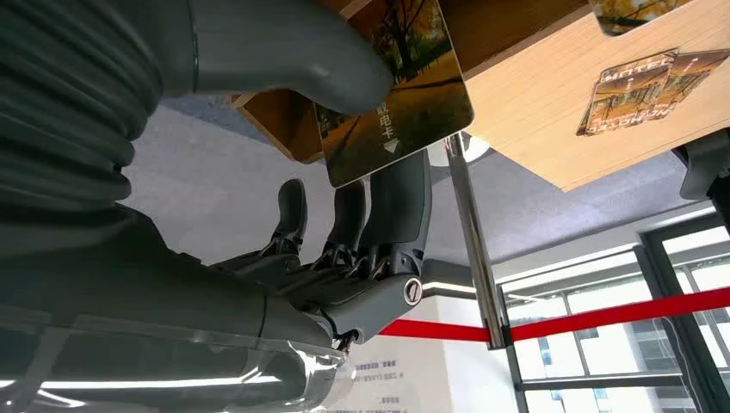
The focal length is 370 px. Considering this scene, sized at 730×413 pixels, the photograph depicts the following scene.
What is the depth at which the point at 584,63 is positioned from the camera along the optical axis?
25.9 cm

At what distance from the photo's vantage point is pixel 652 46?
9.81 inches

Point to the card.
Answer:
[397,95]

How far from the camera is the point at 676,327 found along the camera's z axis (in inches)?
70.77

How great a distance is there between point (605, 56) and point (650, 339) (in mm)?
2358

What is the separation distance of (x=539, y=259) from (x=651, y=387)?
840 millimetres

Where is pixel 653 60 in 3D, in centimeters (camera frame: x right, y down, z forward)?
(20.6, -10.7, 26.0)

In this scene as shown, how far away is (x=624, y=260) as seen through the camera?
2141mm

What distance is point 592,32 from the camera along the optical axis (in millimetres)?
235

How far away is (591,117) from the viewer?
0.31m

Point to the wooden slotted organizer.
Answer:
(285, 129)

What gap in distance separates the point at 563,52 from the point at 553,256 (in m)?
2.24

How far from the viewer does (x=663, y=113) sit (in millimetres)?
315

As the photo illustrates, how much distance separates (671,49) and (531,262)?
7.413 feet

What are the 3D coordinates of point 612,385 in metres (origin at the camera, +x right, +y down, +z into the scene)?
(1.398, 0.976, 2.061)

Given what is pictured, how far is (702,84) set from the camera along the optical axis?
0.942 ft
